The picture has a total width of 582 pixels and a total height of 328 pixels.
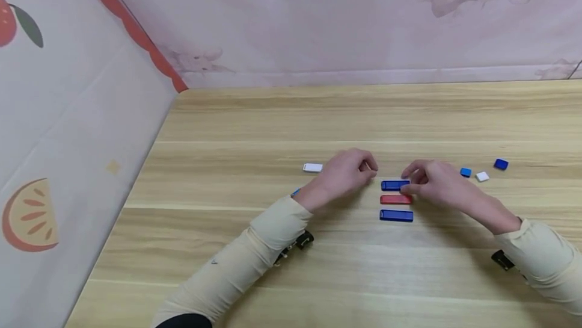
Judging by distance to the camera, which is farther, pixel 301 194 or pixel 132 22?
pixel 132 22

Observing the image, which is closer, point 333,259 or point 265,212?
point 265,212

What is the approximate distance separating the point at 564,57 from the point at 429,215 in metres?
0.476

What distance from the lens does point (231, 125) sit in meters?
0.682

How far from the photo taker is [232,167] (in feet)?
2.035

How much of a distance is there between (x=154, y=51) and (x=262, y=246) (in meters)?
0.552

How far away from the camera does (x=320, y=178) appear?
0.420 meters

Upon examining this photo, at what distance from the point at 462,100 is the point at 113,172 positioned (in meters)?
0.730

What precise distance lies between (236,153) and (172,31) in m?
0.307

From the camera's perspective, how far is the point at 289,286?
0.459 metres

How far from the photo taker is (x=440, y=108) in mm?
579

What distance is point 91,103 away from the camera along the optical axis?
22.75 inches

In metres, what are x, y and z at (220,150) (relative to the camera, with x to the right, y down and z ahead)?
(-0.150, -0.033, 0.652)

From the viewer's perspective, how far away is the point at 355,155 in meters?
0.435

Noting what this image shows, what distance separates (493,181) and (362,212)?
0.244 metres

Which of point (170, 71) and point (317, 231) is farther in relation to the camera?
point (170, 71)

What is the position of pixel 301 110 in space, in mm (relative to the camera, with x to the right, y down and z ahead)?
(25, -134, 660)

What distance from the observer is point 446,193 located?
0.385 metres

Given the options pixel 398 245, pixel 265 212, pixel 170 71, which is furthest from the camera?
pixel 170 71

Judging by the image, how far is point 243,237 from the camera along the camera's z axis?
0.399 meters

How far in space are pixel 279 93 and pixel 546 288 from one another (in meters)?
0.627

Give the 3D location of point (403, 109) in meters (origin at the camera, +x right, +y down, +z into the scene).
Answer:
(0.244, -0.132, 0.602)

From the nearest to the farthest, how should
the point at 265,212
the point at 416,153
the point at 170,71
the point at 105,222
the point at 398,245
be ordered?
1. the point at 265,212
2. the point at 398,245
3. the point at 416,153
4. the point at 105,222
5. the point at 170,71
